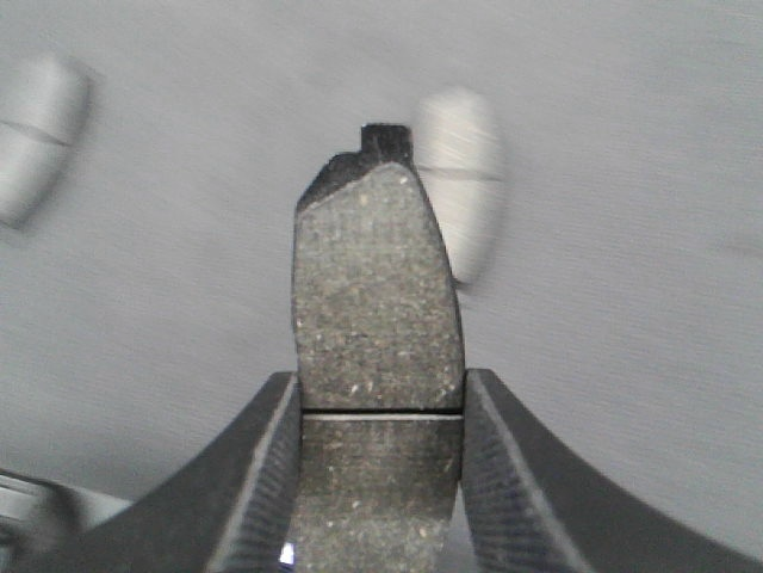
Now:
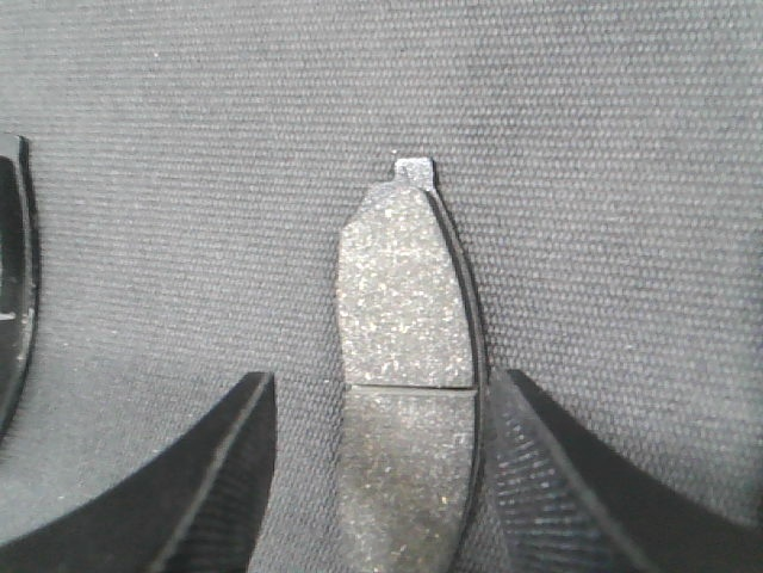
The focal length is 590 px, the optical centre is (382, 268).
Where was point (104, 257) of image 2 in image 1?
[125, 135]
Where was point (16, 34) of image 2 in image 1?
[102, 32]
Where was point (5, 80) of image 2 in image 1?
[90, 52]
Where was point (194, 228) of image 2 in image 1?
[180, 123]
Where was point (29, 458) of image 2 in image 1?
[46, 240]
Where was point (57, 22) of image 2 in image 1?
[128, 29]
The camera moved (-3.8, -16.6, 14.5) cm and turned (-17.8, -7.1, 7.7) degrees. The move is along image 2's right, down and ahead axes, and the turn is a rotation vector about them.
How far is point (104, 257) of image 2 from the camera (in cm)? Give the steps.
In image 1: (125, 135)
Lens distortion: small
Without the rotation = (125, 135) rotated by (17.8, 7.1, -7.7) degrees = (155, -31)
Shift in y = -31 − 257 = -288 px
Pixels from centre = -31 − 268 = -299 px
Depth = (focal length × move down − pixels from centre × move ahead) / shift = (590 × (-16.6) − (-299) × 14.5) / (-288) = (-9794 − (-4335.5)) / (-288) = -5458.5 / (-288) = 19.0 cm
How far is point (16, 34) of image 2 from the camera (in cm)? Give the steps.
In image 1: (102, 32)
Lens distortion: small
Without the rotation = (102, 32) rotated by (17.8, 7.1, -7.7) degrees = (101, -152)
Shift in y = -152 − 34 = -186 px
Pixels from centre = -152 − 268 = -420 px
Depth = (focal length × move down − pixels from centre × move ahead) / shift = (590 × (-16.6) − (-420) × 14.5) / (-186) = (-9794 − (-6090)) / (-186) = -3704 / (-186) = 19.9 cm
